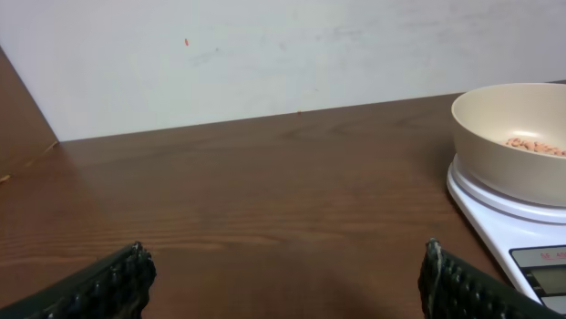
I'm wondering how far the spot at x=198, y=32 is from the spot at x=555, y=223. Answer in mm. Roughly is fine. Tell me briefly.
Just about 543 mm.
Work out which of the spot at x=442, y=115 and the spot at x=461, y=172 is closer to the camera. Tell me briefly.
The spot at x=461, y=172.
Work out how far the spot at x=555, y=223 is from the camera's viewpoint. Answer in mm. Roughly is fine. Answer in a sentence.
Its depth is about 259 mm.
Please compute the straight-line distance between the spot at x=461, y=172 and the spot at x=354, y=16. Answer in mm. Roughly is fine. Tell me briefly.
Looks like 336 mm.
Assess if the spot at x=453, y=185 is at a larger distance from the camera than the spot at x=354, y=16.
no
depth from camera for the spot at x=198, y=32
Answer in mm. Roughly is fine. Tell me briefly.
Around 513 mm.
